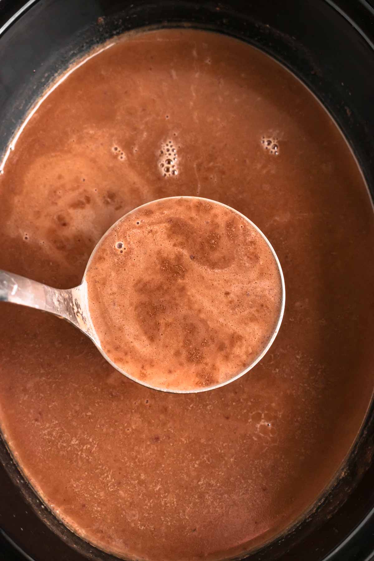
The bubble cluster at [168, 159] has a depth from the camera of 336 millimetres.
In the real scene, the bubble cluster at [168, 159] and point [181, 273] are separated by 69 millimetres, point to point.
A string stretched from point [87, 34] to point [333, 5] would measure 129 millimetres.
